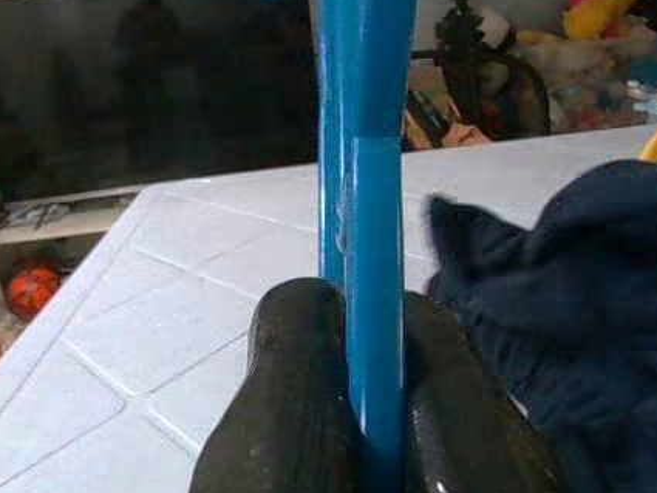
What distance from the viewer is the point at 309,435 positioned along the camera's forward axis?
0.198ft

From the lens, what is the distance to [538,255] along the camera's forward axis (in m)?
0.22

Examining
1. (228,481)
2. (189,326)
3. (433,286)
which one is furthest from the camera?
(189,326)

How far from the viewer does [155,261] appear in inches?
19.82

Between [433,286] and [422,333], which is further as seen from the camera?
[433,286]

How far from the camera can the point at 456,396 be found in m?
0.07

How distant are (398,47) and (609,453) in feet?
0.53

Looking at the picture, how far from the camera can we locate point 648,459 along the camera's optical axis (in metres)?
0.18

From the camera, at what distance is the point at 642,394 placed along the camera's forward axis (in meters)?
0.19

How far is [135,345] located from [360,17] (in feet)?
1.07

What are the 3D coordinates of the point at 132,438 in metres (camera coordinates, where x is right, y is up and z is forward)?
(-0.088, -0.086, 0.277)

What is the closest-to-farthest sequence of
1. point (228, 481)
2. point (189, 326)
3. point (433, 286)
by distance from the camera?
1. point (228, 481)
2. point (433, 286)
3. point (189, 326)

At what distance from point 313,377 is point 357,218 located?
19 millimetres

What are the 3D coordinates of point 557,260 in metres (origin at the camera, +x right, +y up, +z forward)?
(0.078, -0.005, 0.214)

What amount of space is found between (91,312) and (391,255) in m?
0.39

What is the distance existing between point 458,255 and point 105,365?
207mm

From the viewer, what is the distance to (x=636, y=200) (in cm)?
20.3

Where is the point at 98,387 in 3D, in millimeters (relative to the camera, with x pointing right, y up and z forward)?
(-121, -74, 323)

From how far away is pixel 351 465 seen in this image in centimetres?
6.0

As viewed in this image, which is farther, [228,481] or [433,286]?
[433,286]

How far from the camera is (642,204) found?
0.661ft

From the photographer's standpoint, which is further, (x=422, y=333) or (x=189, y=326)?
(x=189, y=326)
